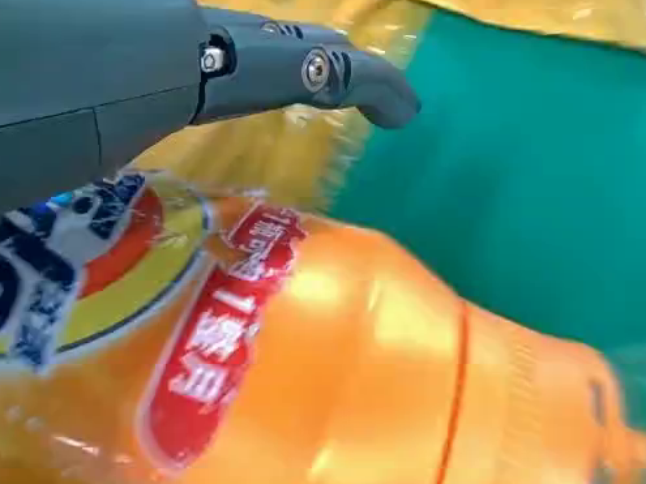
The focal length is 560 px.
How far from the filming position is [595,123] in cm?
19.4

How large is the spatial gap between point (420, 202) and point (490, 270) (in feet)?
0.099

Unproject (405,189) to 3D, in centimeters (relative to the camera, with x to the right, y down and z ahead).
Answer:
(2.6, -1.7, 18.6)

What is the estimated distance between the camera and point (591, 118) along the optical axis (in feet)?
0.639

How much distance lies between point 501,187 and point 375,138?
0.143 ft

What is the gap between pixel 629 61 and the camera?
0.204 m

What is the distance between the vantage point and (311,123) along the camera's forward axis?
19.2 centimetres

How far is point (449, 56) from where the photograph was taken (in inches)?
8.13

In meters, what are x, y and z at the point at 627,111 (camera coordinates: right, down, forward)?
(0.100, -0.043, 0.195)

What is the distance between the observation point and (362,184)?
0.611ft

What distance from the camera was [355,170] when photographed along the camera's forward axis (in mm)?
188

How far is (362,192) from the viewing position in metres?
0.185

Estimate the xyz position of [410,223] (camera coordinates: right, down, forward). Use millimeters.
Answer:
(27, -6, 181)

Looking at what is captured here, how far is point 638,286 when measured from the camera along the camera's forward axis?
0.169m

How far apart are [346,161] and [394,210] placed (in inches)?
0.91

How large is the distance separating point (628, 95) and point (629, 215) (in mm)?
47
